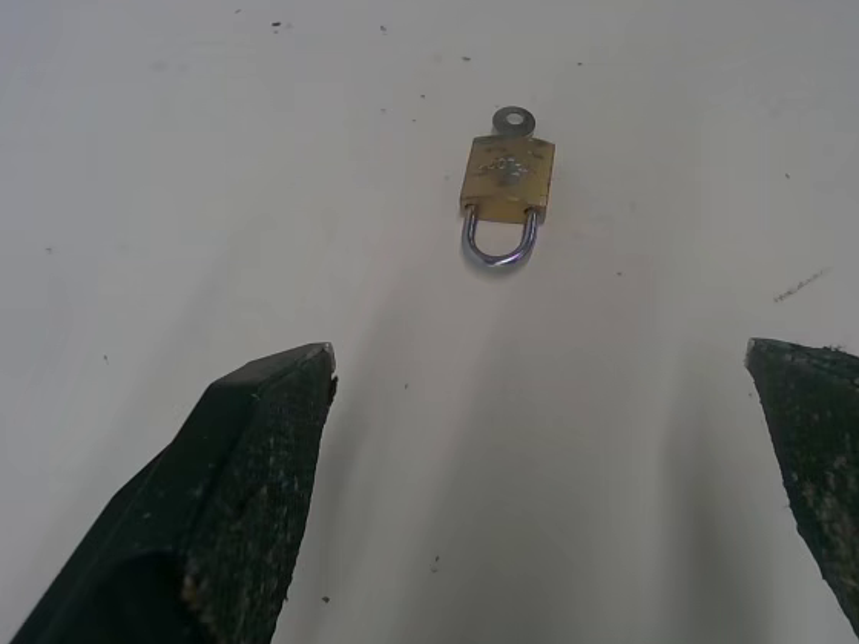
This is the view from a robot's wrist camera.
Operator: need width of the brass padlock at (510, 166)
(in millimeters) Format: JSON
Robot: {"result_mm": 23}
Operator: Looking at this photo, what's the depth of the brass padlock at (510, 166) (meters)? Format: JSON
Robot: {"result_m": 0.167}
